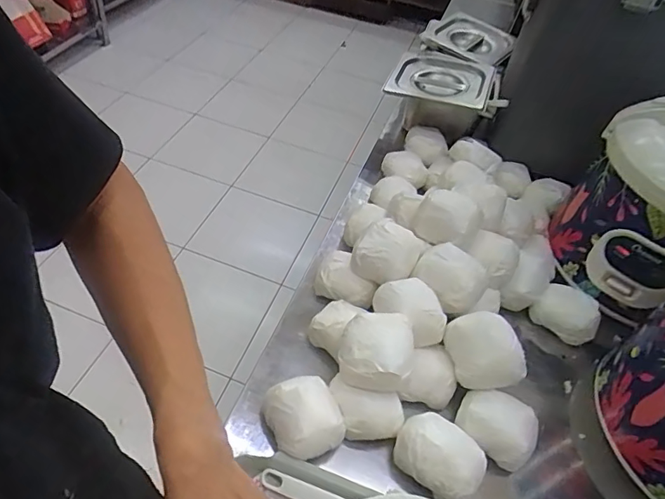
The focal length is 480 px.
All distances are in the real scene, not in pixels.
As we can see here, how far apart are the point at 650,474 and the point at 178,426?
0.469 m

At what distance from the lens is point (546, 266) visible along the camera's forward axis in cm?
71.6

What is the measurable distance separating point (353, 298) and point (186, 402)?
0.319 m

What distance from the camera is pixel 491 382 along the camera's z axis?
0.545 metres

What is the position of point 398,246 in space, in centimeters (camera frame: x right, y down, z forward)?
(8.3, -0.4, 62.0)

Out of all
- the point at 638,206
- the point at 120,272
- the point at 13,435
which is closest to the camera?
the point at 13,435

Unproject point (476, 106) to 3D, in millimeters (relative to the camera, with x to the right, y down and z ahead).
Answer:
(237, -237, 823)

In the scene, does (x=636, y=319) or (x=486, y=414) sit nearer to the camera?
(x=486, y=414)

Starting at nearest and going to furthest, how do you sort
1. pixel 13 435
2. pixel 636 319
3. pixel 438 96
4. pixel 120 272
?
pixel 13 435 → pixel 120 272 → pixel 636 319 → pixel 438 96

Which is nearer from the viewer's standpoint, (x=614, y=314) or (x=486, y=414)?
(x=486, y=414)

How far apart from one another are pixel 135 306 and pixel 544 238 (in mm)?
591

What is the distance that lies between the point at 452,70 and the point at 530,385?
1.837 ft

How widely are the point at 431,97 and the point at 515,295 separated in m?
0.392

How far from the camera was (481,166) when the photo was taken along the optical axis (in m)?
0.775

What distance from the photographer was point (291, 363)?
58.0 cm

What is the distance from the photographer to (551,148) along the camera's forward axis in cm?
85.6

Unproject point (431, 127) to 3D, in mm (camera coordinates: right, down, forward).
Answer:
(177, -220, 893)

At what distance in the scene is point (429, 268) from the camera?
60.9cm

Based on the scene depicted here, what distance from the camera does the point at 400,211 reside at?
683mm

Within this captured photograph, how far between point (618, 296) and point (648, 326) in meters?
0.138

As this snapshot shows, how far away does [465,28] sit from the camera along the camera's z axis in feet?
3.308

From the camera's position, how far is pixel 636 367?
52.1cm

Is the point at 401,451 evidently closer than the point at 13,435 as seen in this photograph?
No
